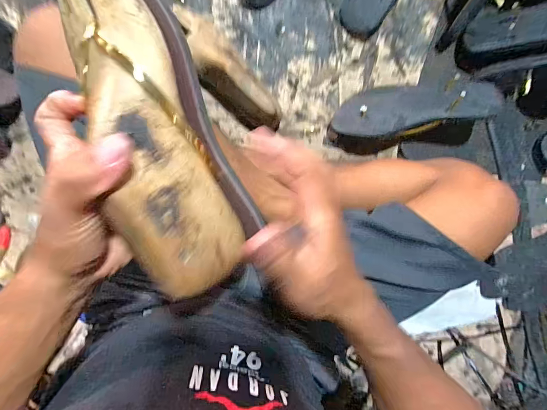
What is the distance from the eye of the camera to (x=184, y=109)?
0.789ft

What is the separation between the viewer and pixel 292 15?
0.539 metres

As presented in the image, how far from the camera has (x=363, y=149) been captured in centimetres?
57.1

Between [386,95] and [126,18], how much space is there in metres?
0.423

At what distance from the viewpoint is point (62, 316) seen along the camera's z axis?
0.233 metres

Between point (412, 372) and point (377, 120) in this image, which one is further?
point (377, 120)

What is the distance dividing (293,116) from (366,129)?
126 millimetres

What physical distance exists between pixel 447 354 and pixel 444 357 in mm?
10

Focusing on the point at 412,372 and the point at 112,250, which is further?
the point at 412,372

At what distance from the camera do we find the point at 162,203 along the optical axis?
8.29 inches

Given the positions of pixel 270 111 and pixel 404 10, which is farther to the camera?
pixel 404 10

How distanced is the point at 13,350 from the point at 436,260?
0.417 m

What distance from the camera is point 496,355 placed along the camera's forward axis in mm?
644

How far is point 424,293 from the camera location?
1.361 ft

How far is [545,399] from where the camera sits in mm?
658

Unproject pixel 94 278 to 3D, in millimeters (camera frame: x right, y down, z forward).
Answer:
(-130, 53, 235)

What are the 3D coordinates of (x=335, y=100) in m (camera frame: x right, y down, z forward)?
(0.109, -0.185, 0.564)

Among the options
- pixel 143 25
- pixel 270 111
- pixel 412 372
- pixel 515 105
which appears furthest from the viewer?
pixel 515 105

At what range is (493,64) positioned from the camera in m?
0.510

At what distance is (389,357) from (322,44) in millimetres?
493

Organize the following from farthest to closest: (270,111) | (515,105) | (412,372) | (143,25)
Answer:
(515,105)
(270,111)
(412,372)
(143,25)

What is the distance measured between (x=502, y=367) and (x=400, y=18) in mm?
702

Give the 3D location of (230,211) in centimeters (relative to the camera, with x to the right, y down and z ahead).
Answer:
(-3.3, 0.5, 25.2)
